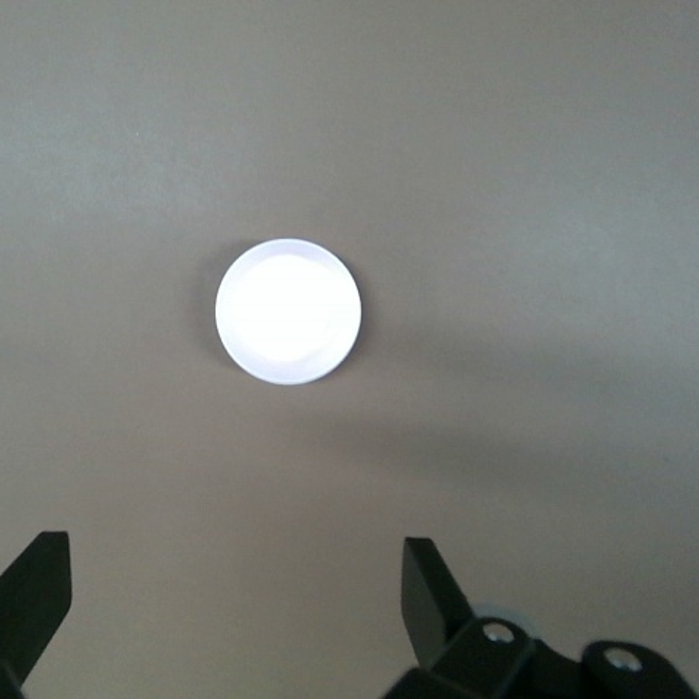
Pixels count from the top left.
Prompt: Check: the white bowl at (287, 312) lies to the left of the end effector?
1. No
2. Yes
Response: 1

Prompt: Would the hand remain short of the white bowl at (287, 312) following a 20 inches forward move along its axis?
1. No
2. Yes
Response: 1

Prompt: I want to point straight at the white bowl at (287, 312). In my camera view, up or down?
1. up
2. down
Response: 1

